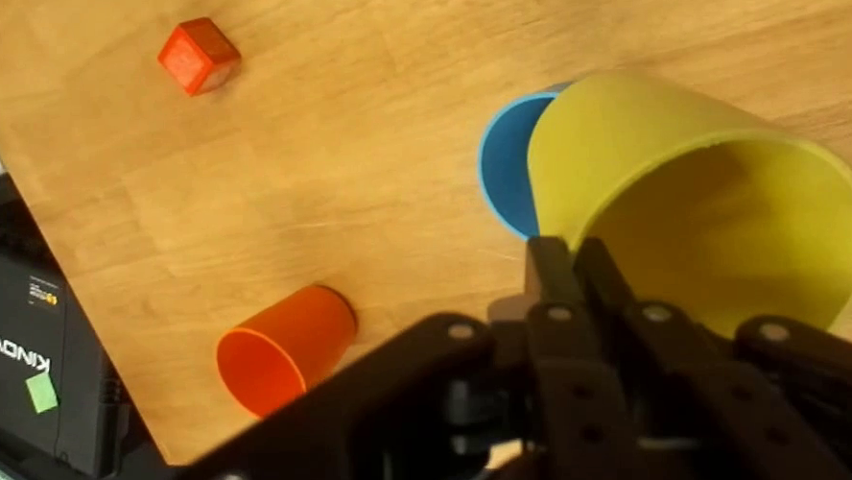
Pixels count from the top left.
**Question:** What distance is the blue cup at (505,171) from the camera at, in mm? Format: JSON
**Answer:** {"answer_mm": 354}

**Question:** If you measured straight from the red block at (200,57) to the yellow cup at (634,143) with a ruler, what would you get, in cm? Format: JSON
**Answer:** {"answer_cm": 37.0}

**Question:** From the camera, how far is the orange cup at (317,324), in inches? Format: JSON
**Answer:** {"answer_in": 19.5}

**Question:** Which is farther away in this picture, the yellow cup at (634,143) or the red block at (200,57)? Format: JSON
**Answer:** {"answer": "red block"}

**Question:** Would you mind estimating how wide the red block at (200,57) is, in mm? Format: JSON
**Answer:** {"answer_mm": 45}

